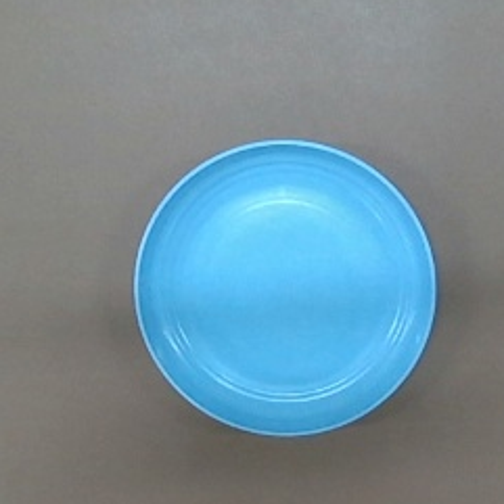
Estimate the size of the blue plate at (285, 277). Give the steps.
True span ≈ 19.6 cm
Edge pixels: (134, 287), (433, 287)
Apparent span = 433 - 134 = 299 px
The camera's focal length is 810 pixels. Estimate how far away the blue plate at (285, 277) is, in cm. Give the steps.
Distance = focal length · true span / apparent span = 810 · 19.6 / 299 = 53.1 cm
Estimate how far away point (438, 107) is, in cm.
52.2
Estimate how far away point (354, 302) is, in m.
0.546
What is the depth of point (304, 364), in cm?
55.7
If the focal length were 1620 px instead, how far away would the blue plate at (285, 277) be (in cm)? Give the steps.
Distance = focal length · true span / apparent span = 1620 · 19.6 / 299 = 106.2 cm
